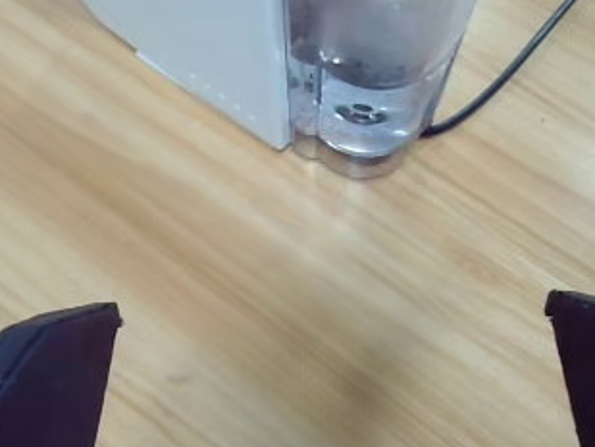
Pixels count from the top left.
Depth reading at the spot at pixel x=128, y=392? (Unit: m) 0.322 m
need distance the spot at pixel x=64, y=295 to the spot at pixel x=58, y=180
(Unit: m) 0.080 m
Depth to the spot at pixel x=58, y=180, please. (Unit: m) 0.386 m
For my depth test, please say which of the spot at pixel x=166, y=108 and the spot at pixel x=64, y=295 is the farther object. the spot at pixel x=166, y=108
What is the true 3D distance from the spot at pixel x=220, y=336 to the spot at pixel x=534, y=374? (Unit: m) 0.188 m
